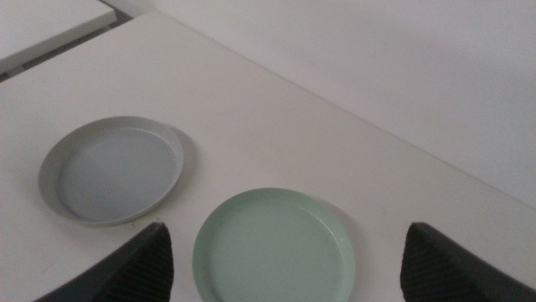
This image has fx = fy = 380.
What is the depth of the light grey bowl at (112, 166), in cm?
50.5
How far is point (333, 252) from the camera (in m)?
0.463
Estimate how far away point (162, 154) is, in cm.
55.0
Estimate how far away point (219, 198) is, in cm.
50.7
